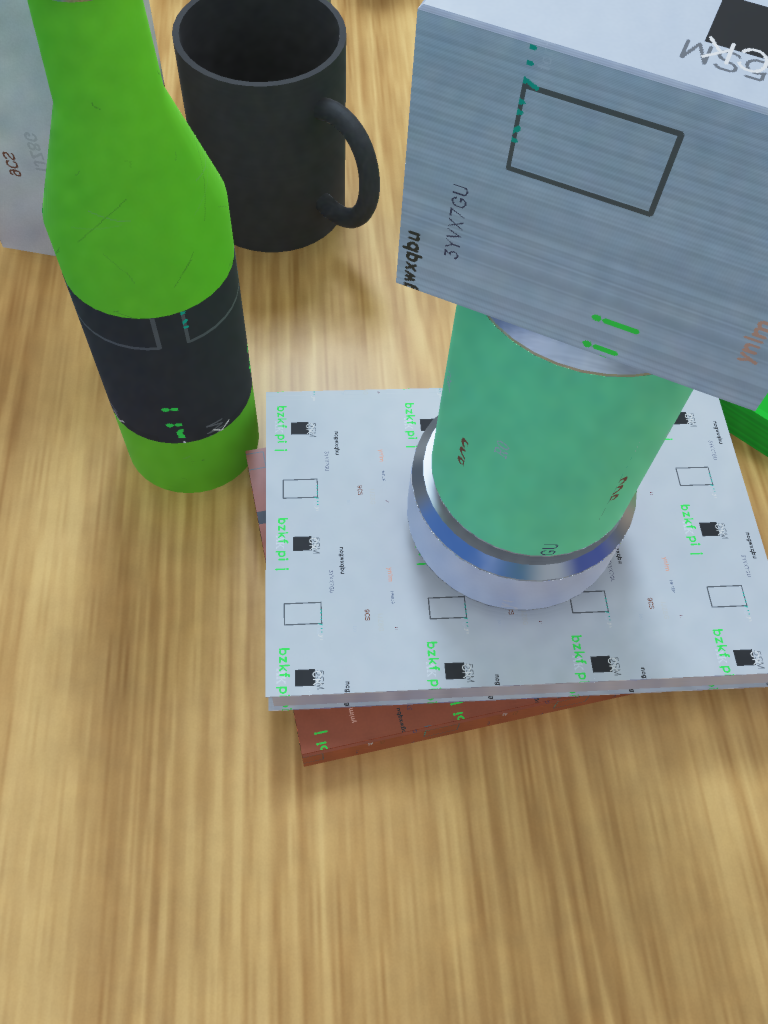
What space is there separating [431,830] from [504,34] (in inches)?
10.55

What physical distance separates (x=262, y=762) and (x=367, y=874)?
0.057 meters

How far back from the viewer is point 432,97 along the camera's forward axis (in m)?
0.182

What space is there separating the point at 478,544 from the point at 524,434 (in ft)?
0.238

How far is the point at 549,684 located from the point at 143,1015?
0.593ft

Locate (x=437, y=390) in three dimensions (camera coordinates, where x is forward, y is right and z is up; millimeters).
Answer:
(396, 24, 53)

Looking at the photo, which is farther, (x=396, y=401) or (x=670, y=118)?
(x=396, y=401)

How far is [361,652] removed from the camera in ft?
1.099

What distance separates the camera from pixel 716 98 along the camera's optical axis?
159mm

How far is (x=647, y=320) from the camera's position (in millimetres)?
206

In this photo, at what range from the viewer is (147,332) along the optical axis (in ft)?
1.012

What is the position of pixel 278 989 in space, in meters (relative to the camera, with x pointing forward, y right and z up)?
(0.308, -0.036, -0.163)

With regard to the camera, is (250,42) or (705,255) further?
(250,42)

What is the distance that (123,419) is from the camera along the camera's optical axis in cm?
36.6

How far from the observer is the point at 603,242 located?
194 mm

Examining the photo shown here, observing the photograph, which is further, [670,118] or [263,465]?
[263,465]

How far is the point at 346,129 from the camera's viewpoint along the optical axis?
0.405 metres
